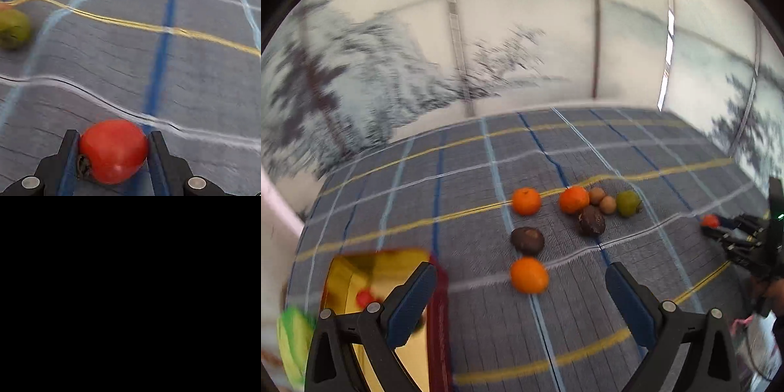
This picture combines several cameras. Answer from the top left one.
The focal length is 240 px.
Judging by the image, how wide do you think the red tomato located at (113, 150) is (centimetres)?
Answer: About 2.9 centimetres.
